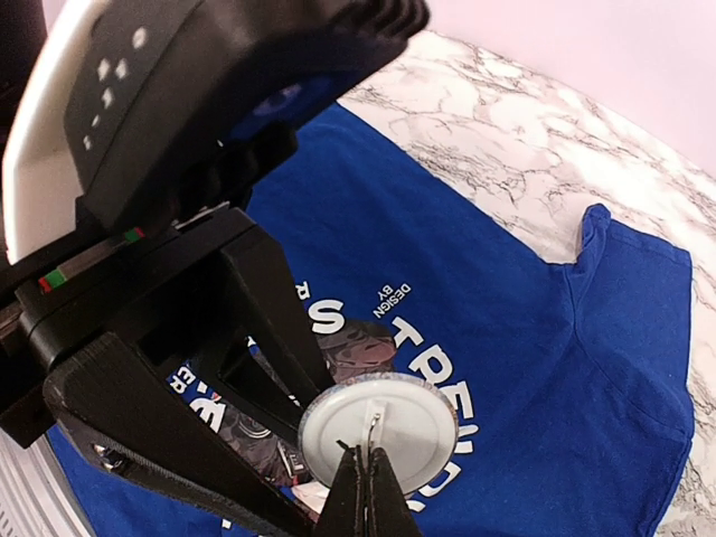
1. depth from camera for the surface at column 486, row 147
around 38 cm
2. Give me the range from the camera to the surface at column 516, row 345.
around 27 cm
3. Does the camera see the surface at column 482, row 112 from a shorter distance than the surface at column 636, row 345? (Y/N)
N
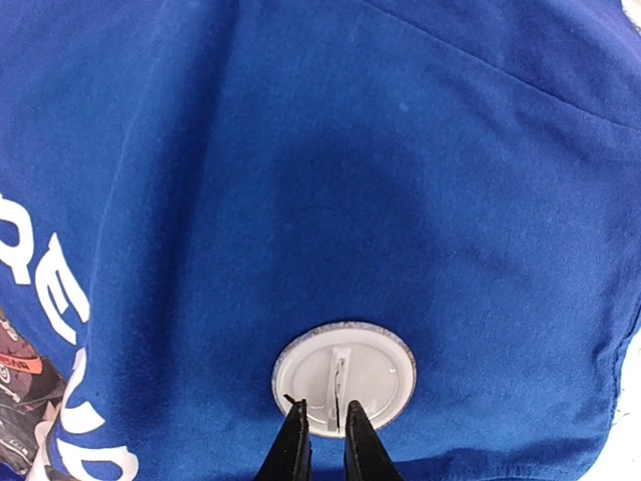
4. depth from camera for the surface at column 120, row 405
around 7 cm
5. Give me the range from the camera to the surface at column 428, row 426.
around 10 cm
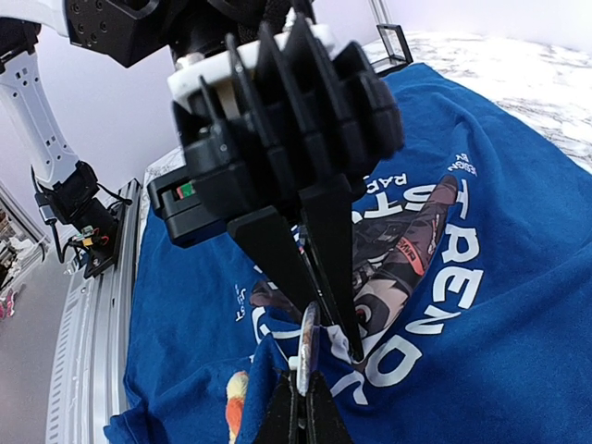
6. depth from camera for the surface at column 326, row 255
around 11 cm
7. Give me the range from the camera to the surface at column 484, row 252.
around 17 cm
